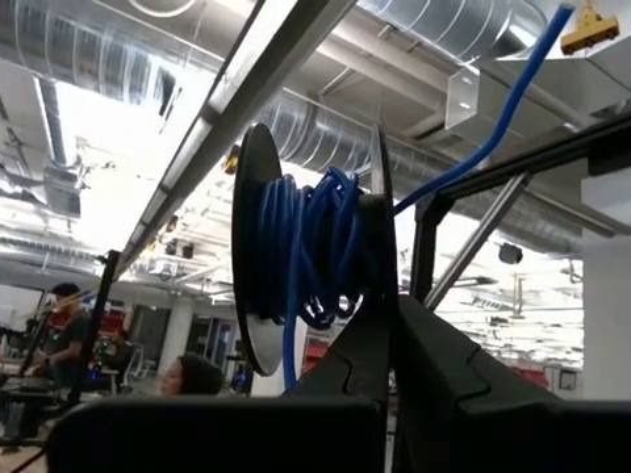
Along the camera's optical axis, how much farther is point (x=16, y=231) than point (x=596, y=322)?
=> about 6.5 ft
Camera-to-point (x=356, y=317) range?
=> about 0.3 ft
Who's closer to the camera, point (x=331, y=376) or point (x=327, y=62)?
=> point (x=331, y=376)
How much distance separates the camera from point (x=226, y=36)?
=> about 7.2 ft
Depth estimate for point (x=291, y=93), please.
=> about 8.5 ft
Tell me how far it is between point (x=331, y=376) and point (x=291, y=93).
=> about 8.8 ft
